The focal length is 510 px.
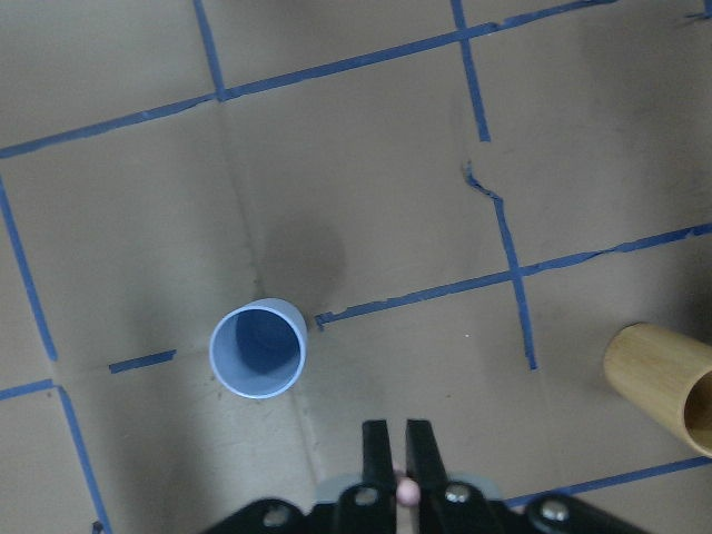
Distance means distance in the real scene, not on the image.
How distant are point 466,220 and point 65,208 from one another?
0.405 m

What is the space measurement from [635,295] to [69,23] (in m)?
0.621

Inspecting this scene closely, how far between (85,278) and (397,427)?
14.06 inches

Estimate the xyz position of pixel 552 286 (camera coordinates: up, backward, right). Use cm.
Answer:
(-2.3, -51.7, 19.1)

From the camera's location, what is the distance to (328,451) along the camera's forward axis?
542 millimetres

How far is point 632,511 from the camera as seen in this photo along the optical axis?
0.542 meters

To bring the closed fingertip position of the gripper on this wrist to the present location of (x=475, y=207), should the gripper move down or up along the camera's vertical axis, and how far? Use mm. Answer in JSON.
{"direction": "up", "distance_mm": 116}

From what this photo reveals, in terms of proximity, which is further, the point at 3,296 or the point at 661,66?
the point at 3,296

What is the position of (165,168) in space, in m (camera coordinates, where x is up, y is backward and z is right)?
(0.095, -0.512, -0.197)

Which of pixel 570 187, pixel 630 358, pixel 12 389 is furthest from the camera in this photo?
pixel 12 389

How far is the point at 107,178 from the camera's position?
51.4cm

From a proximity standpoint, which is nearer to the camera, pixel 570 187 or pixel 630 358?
pixel 630 358

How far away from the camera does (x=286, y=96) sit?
50.2 centimetres

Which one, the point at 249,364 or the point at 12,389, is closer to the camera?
the point at 249,364

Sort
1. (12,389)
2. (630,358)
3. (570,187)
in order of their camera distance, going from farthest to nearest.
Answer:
1. (12,389)
2. (570,187)
3. (630,358)

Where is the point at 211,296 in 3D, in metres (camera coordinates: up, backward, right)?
(-0.034, -0.526, -0.154)

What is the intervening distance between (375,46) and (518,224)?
0.732ft

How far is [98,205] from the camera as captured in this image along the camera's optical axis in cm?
51.8

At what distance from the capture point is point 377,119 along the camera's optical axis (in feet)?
1.650

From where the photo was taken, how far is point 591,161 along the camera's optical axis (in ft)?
1.652

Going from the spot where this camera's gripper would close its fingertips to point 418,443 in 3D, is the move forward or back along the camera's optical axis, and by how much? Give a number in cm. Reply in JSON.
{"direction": "back", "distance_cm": 1.9}

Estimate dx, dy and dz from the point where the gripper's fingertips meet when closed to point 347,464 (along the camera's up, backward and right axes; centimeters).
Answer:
(-15.2, -38.3, -2.7)

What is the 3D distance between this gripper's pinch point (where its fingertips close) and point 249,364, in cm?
34.1

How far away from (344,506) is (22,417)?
0.574m

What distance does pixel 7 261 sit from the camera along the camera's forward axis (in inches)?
20.70

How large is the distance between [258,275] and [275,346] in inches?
2.96

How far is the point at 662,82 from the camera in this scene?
494 mm
